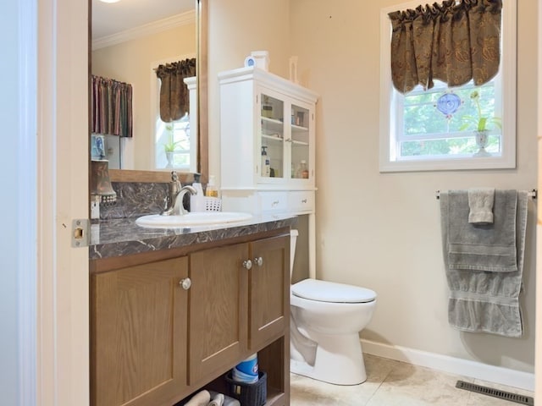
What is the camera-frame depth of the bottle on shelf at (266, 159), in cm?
220.7
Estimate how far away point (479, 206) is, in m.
2.04
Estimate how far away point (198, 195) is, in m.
1.90
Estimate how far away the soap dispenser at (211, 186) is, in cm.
206.5
